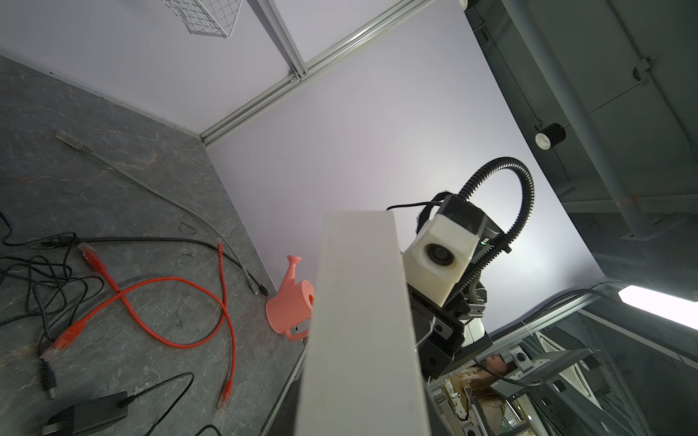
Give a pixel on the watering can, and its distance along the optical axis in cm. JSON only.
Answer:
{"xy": [289, 305], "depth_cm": 65.6}

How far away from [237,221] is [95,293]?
0.447 metres

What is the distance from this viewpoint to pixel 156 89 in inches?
23.28

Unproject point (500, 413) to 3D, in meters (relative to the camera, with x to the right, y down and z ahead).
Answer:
(0.430, 0.546, 0.718)

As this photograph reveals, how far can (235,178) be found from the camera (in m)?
0.849

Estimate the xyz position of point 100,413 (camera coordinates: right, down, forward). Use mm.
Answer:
(-269, 197, 260)

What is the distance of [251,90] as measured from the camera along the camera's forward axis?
0.784 meters

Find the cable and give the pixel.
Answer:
(170, 279)

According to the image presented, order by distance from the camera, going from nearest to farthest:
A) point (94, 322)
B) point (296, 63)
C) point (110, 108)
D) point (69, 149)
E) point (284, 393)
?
point (284, 393) → point (94, 322) → point (69, 149) → point (110, 108) → point (296, 63)

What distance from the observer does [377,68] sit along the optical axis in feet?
2.696

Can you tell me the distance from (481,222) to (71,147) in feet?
1.967

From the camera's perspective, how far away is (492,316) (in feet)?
2.637

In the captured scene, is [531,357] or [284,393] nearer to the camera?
[284,393]

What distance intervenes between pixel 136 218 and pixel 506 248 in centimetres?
58.4

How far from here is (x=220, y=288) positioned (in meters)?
0.552

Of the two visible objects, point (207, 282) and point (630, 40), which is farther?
point (630, 40)

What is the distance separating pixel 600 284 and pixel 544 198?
293 millimetres

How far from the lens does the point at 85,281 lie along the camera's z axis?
32.0 cm

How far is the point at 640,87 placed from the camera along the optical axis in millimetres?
2103
